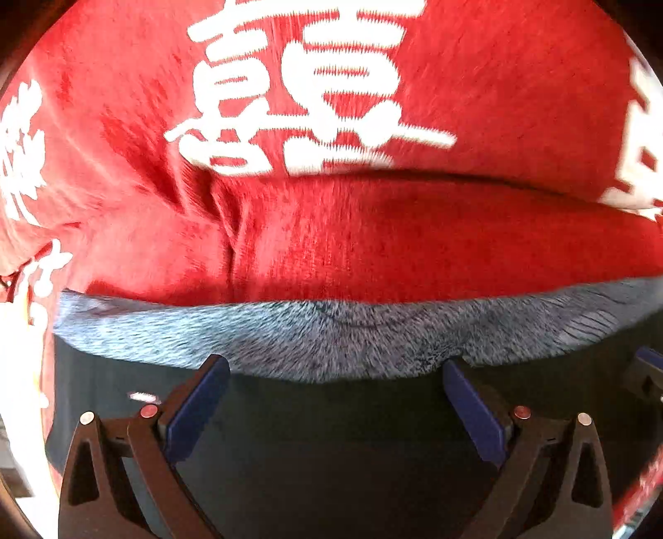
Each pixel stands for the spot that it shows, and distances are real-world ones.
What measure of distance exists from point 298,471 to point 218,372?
0.218 ft

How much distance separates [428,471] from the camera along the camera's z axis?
0.316 feet

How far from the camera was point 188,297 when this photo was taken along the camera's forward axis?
14.6cm

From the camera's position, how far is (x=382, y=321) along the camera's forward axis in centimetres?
13.1

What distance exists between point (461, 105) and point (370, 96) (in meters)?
0.044

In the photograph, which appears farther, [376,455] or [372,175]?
[372,175]

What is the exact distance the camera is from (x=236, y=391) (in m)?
0.125

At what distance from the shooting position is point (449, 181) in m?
0.148

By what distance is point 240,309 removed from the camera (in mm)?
135

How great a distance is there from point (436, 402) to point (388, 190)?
0.128 metres

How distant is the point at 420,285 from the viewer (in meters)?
0.131

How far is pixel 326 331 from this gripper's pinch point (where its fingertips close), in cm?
0.9

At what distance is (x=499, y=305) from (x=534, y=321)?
32mm

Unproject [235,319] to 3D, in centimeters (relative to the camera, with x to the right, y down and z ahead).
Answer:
(-5.4, 2.1, 13.4)

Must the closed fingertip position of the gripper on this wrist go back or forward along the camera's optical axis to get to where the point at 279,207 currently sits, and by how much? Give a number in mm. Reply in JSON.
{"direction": "forward", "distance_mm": 30}

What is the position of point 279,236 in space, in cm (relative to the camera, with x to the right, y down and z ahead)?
(-3.3, -2.8, 15.7)

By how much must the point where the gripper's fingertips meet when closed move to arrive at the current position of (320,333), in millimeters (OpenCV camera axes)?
(-6, -8, 1)

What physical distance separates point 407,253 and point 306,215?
0.067 m

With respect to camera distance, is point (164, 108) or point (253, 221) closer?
point (164, 108)

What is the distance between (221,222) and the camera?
15.8 centimetres

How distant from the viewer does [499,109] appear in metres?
0.082

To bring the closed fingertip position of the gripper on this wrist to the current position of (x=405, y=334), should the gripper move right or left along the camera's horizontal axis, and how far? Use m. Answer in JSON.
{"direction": "right", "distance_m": 0.038}

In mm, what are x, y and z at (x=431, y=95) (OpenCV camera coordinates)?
(45, -85, 88)

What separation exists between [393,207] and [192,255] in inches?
5.32
